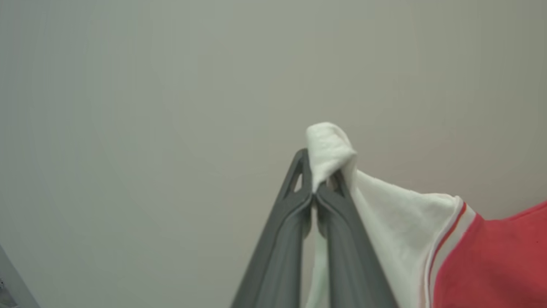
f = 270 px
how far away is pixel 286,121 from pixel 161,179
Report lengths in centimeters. 18.2 cm
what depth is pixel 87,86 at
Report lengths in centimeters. 35.8 cm
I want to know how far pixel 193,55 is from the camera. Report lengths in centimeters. 34.7 cm
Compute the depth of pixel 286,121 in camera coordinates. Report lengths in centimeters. 35.8 cm
